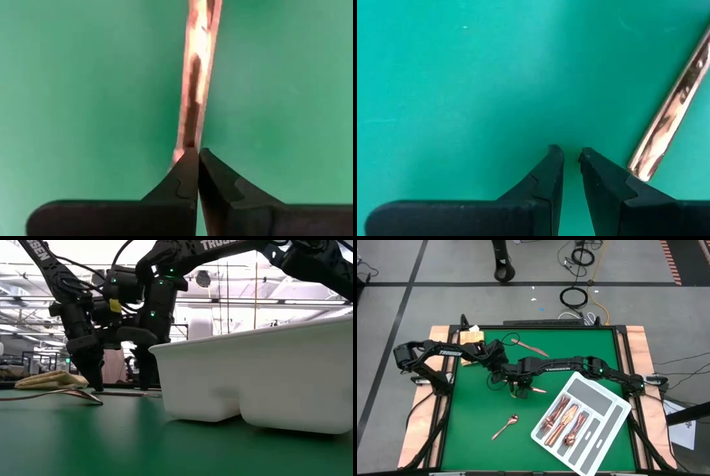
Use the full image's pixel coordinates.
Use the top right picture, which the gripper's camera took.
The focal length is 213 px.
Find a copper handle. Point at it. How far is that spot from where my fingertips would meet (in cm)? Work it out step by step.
Where the fingertips would meet: at (575, 157), depth ≈ 11.0 cm
Copper handle: at (674, 98), depth ≈ 11.4 cm
Forward = object depth - fingertip depth = 11.4 - 11.0 = 0.4 cm
Right of the fingertips ≈ 5.5 cm
Down from the fingertips ≈ -3.1 cm
Distance = sqrt(forward^2 + right^2 + down^2) = sqrt(0.4^2 + 5.5^2 + (-3.1)^2) = 6.3 cm
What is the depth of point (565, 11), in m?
0.11
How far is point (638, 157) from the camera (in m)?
0.11
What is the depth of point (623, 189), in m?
0.06
